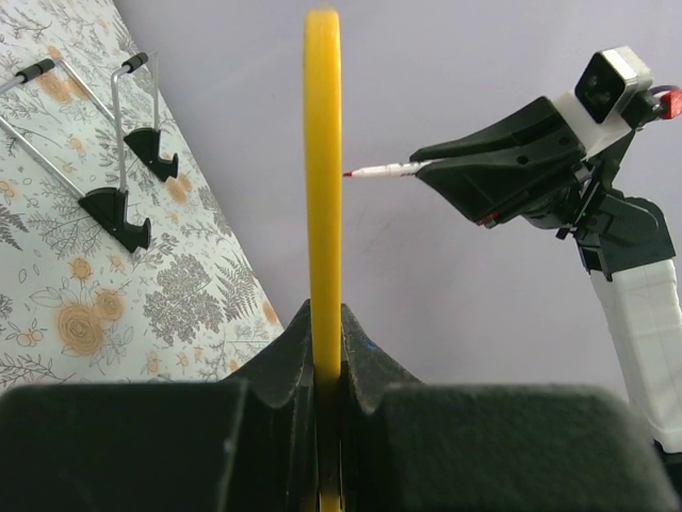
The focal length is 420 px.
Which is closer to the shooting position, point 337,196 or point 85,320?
point 337,196

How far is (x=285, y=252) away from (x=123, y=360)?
15.50 inches

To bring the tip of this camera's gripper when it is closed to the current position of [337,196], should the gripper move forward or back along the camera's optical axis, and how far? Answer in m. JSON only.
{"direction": "back", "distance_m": 0.080}

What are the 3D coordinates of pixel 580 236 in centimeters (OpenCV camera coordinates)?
(24.1, -2.3, 40.4)

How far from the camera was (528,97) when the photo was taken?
63.0cm

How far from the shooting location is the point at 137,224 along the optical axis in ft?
1.505

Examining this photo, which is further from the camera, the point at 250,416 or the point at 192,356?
the point at 192,356

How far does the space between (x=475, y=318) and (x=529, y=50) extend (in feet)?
1.400

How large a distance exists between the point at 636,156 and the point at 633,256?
1.144 ft

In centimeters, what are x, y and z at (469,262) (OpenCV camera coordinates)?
(22.8, 0.5, 69.8)

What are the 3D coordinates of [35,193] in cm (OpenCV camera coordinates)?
(-24.8, -5.5, 34.5)

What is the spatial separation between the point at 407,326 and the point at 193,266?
0.387 metres

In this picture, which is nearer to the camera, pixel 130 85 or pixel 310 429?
pixel 310 429

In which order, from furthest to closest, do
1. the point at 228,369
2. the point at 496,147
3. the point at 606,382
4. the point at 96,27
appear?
the point at 606,382 → the point at 96,27 → the point at 228,369 → the point at 496,147

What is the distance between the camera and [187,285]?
0.495m

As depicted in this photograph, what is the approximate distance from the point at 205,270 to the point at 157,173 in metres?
0.138

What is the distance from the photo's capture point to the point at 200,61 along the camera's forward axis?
0.687 meters

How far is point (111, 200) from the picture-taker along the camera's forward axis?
1.285 ft

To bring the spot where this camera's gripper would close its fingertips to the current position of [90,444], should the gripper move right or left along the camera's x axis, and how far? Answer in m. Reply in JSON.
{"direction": "left", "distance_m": 0.017}

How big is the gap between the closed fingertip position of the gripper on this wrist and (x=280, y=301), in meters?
0.599

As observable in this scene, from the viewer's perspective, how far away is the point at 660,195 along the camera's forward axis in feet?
2.096

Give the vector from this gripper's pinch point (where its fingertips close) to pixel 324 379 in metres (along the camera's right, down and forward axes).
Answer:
(0.000, 0.008, -0.060)

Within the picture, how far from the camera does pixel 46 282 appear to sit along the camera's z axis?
318 millimetres

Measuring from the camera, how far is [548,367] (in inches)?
28.40

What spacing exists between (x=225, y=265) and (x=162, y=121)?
237 mm

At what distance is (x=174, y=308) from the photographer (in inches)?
17.86

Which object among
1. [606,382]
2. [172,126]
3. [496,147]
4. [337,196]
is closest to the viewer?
[337,196]
